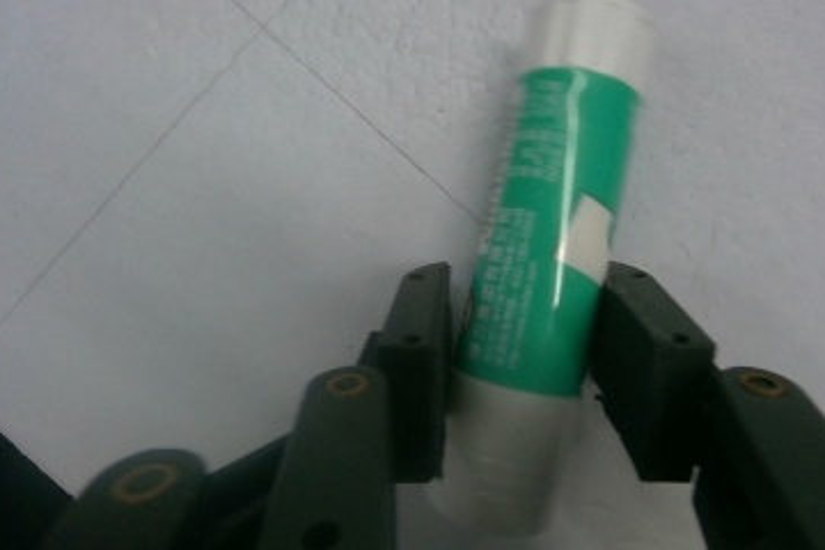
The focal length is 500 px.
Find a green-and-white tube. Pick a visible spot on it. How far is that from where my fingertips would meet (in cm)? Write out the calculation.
Where the fingertips would meet: at (517, 303), depth ~ 11.2 cm
Green-and-white tube: at (544, 246), depth ~ 8.0 cm
Forward = object depth - fingertip depth = 8.0 - 11.2 = -3.2 cm
Right of the fingertips ~ 0.2 cm
Down from the fingertips ~ -1.1 cm
Straight-line distance = sqrt(forward**2 + right**2 + down**2) = sqrt((-3.2)**2 + 0.2**2 + (-1.1)**2) = 3.4 cm
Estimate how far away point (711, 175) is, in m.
0.12
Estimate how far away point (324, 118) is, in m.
0.12
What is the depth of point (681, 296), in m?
0.12
